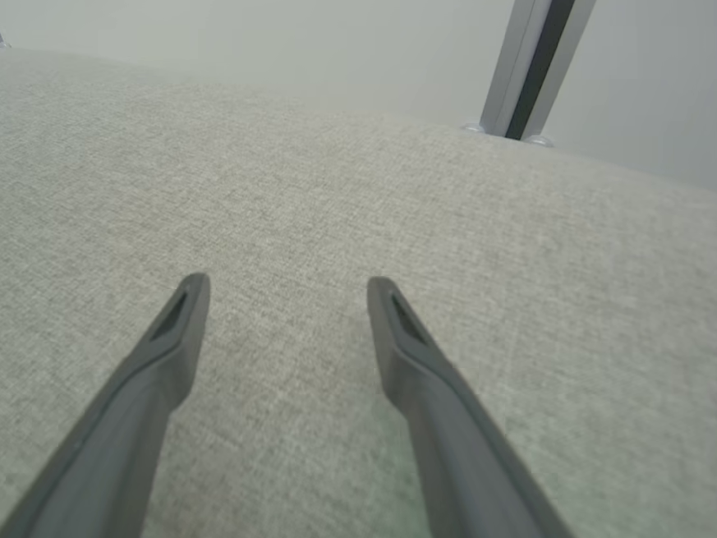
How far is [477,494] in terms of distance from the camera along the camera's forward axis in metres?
0.06

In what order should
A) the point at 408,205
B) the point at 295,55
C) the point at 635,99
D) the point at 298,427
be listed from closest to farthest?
the point at 298,427, the point at 408,205, the point at 635,99, the point at 295,55

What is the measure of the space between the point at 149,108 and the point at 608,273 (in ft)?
0.80

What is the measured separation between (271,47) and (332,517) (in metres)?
0.60

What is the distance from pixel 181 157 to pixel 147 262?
0.248ft

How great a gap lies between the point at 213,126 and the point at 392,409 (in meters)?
0.18

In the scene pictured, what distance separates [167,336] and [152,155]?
0.14m

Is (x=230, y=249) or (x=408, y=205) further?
(x=408, y=205)

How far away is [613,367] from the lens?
0.390 ft

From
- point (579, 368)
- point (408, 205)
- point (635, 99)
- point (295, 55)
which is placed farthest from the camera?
point (295, 55)

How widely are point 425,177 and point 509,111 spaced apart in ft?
1.26

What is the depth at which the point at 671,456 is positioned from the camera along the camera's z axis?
0.335 ft

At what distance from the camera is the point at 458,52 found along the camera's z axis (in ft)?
1.57

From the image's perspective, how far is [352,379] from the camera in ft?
0.34

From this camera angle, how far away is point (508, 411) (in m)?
0.10

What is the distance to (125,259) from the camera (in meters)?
0.13

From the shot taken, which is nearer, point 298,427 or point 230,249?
point 298,427

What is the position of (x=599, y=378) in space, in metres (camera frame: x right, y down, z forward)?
(0.062, 0.028, 0.116)

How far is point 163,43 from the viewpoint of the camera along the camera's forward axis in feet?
1.96

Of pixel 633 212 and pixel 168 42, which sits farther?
pixel 168 42

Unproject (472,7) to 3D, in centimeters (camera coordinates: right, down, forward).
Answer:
(12.0, -27.9, 44.7)

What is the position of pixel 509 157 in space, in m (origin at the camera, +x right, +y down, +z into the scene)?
(0.077, -0.059, 0.224)

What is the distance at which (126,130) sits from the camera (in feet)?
0.65
